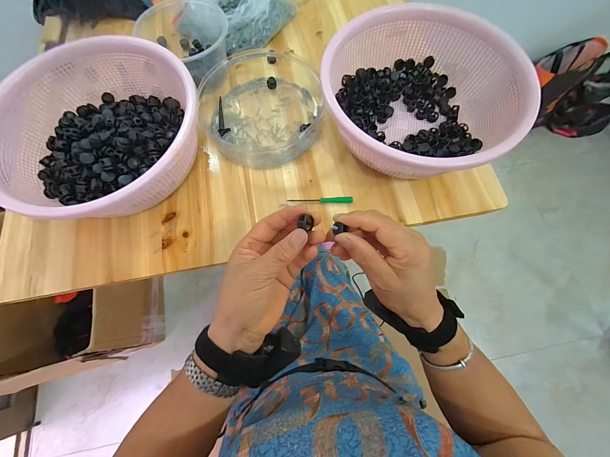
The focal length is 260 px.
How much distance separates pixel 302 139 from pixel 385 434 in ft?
1.260

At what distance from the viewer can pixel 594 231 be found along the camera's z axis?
1188mm

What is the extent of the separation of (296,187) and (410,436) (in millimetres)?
321

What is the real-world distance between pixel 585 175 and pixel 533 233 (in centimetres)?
42.7

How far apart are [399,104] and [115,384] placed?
4.333 ft

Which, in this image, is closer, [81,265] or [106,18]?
[81,265]

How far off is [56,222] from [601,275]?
1.940 metres

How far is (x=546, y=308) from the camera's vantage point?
1.097 metres

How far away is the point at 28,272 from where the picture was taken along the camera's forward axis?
1.228ft

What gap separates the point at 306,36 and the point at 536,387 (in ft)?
5.042

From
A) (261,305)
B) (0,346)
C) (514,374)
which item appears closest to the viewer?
(261,305)

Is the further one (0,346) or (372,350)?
(0,346)

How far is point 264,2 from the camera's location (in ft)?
1.534

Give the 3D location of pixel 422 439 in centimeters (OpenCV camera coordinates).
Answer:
(9.5, 17.1, 20.8)

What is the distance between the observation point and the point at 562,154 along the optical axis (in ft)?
4.288

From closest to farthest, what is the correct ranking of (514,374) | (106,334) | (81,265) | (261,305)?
(261,305), (81,265), (106,334), (514,374)

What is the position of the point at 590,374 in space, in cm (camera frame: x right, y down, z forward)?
(108.6, 55.7, 97.6)

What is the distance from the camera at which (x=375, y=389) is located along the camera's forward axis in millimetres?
348

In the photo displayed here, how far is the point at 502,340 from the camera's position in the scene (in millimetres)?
1107

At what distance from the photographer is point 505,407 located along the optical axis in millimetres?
268

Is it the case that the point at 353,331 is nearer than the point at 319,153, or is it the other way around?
the point at 319,153

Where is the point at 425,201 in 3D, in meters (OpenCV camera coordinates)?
(0.185, -0.041, 0.394)

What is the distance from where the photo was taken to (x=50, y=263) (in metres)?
0.375
